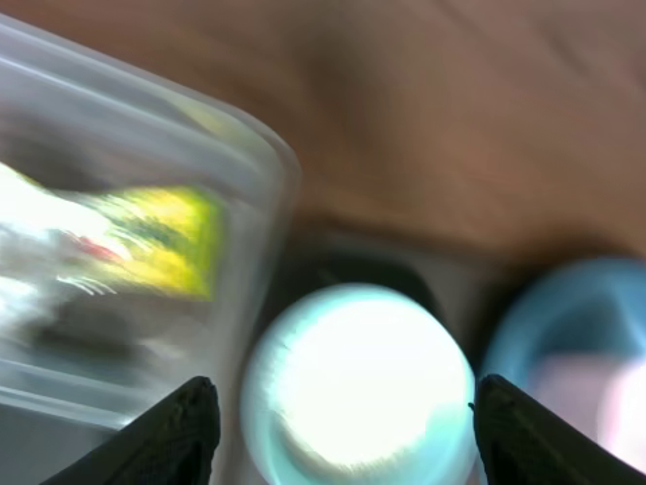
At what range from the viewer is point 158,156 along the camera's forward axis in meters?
0.272

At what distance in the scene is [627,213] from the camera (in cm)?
33.9

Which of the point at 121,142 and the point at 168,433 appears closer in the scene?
the point at 168,433

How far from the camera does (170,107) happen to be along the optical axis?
0.914ft

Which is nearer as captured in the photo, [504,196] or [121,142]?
[121,142]

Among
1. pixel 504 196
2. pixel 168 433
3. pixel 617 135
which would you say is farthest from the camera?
pixel 617 135

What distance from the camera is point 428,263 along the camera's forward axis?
0.297 metres

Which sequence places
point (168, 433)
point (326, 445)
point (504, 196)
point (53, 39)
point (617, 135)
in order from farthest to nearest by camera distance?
point (617, 135), point (504, 196), point (53, 39), point (326, 445), point (168, 433)

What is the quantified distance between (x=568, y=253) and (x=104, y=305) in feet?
1.055

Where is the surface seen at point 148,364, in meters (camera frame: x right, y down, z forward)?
(-0.101, 0.071, 0.257)

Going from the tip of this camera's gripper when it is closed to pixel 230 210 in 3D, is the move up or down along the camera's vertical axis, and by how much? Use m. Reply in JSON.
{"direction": "up", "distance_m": 0.054}

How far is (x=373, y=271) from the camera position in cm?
28.9

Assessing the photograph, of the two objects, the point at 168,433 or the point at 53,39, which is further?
the point at 53,39

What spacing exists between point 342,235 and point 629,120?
26.8cm

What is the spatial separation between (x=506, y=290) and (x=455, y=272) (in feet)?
0.138

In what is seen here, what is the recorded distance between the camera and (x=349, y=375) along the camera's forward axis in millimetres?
263

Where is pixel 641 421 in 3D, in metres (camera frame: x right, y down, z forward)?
(0.169, 0.095, 0.222)

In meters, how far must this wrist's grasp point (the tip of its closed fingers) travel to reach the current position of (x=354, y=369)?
0.176

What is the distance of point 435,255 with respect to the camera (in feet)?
0.979

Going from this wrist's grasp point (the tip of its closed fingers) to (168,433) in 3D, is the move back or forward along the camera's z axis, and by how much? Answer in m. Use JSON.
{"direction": "back", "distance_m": 0.023}

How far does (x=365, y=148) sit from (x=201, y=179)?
11.1 centimetres

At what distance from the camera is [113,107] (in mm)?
271

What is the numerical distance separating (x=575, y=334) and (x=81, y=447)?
0.326m

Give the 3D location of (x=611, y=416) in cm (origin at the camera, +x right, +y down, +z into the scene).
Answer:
(14.7, 8.9, 21.4)

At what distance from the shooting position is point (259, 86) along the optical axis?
0.293 meters

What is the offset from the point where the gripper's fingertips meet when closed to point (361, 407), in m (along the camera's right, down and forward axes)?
(0.020, 0.064, 0.164)

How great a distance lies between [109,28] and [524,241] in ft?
1.035
